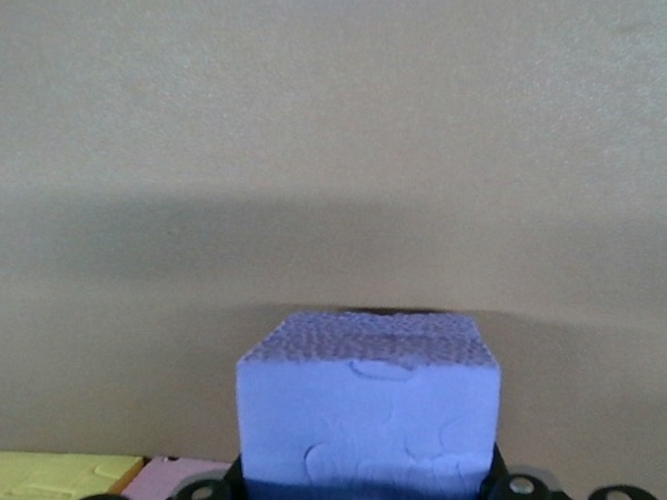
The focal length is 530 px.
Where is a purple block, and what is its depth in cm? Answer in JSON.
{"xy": [369, 411], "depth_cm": 11.1}
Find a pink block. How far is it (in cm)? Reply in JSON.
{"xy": [164, 477], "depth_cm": 19.2}
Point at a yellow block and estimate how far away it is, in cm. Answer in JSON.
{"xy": [19, 488], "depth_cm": 18.6}
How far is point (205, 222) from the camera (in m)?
0.19
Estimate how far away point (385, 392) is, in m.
0.11
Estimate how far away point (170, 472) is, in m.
0.20
